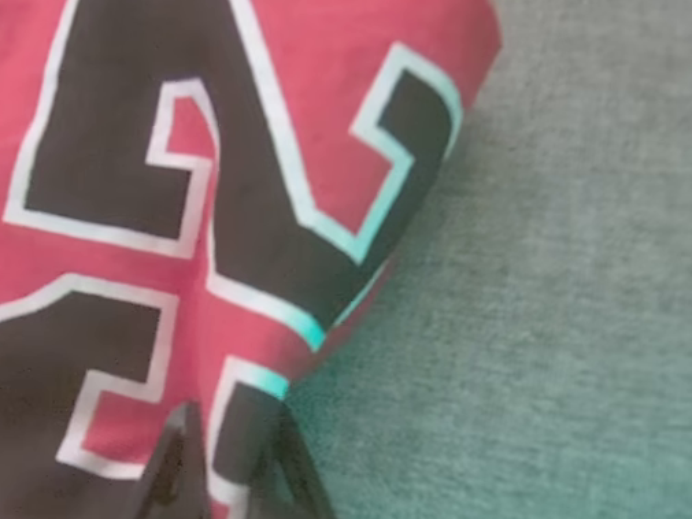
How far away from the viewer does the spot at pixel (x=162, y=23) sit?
~4.1 inches
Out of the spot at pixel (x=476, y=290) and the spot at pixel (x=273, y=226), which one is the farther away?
The spot at pixel (x=476, y=290)
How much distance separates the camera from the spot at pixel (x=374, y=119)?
~3.7 inches
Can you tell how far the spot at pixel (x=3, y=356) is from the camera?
~3.6 inches
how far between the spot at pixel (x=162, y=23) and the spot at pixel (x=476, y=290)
~2.5 inches
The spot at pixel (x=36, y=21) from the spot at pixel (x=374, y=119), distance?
~2.4 inches
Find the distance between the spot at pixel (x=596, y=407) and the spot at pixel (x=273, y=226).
~2.0 inches
